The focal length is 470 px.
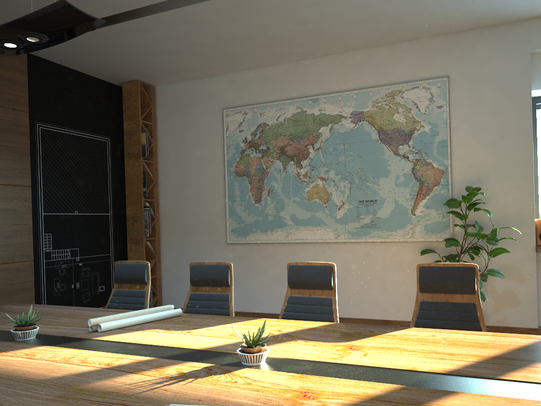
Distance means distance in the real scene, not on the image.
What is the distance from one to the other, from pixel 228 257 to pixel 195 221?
0.80 m

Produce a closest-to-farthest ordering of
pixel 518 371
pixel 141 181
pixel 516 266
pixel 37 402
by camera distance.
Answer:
pixel 37 402 < pixel 518 371 < pixel 516 266 < pixel 141 181

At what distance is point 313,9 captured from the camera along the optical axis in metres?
5.05

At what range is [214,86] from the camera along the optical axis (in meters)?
7.22

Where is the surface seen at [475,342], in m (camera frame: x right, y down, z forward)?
(1.03, 0.59, 2.36)

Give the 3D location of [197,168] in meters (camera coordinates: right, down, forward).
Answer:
(-1.14, -0.88, 7.36)

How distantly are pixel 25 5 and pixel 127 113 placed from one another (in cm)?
265

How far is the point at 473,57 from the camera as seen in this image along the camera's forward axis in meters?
5.72

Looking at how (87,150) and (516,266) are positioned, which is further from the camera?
(87,150)

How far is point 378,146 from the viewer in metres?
6.19

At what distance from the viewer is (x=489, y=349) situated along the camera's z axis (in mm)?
2234

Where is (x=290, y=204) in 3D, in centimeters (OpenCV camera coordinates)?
(28, -29, 671)

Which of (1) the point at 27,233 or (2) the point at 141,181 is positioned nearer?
(1) the point at 27,233

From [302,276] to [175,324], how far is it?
1056mm

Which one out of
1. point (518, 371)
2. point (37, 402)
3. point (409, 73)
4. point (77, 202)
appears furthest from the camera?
point (77, 202)

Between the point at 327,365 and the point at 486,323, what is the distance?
14.4ft

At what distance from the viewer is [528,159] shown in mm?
5500

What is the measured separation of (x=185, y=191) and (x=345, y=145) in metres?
2.68

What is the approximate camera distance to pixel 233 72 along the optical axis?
278 inches

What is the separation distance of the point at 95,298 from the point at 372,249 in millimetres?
4112

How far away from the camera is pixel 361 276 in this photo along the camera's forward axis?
6.33 meters

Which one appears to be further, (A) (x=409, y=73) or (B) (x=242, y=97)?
(B) (x=242, y=97)

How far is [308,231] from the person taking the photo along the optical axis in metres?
6.61
